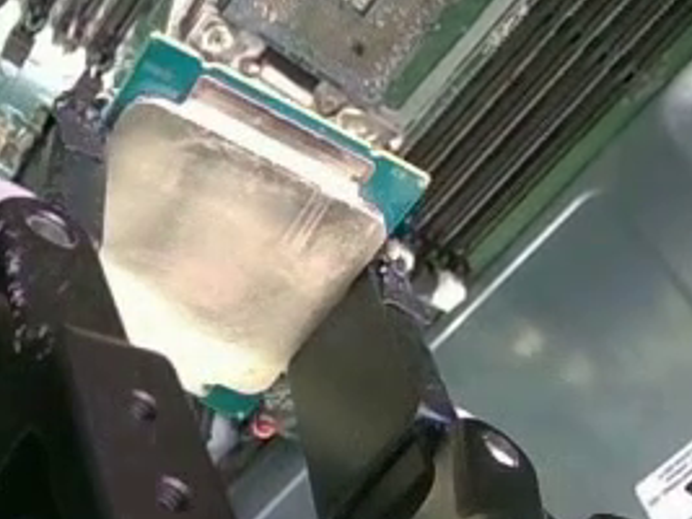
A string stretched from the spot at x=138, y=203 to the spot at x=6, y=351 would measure 5.1 cm.
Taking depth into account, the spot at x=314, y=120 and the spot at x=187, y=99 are 1.8 cm apart.
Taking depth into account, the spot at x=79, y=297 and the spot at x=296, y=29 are 19.0 cm apart.
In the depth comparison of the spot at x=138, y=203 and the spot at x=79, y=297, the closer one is the spot at x=79, y=297.
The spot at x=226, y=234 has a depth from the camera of 14.6 cm.
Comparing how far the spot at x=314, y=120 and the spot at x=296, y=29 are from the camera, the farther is the spot at x=296, y=29.
